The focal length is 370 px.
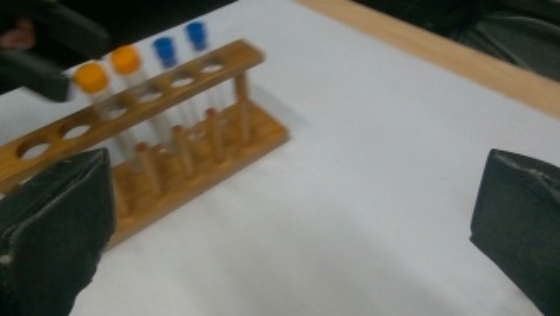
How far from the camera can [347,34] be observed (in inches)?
19.78

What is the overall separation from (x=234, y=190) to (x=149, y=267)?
0.308ft

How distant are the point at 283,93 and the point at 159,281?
238 mm

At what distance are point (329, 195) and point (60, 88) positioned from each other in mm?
218

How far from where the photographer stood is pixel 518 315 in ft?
0.83

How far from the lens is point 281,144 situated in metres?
0.36

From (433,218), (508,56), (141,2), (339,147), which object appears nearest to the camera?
(433,218)

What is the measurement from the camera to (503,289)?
0.27 meters

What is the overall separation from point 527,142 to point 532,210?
338mm

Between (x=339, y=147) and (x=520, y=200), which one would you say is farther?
(x=339, y=147)

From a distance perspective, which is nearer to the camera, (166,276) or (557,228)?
(557,228)

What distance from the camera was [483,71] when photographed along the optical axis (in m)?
0.47

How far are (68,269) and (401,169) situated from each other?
1.010 ft

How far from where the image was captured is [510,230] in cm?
8.0

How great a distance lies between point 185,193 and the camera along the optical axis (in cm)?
30.6

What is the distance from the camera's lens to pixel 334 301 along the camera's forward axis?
10.18 inches

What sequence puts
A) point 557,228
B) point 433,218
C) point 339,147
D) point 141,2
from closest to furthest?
point 557,228, point 433,218, point 339,147, point 141,2

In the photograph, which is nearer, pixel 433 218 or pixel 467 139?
pixel 433 218

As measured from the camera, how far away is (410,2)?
1.45 metres

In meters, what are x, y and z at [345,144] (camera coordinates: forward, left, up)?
(0.360, -0.063, 0.013)

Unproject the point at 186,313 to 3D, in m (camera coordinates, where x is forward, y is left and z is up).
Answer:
(0.253, 0.064, -0.107)

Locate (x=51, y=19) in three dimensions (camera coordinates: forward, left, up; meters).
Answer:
(0.233, 0.154, 0.094)

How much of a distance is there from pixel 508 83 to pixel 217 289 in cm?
41.1
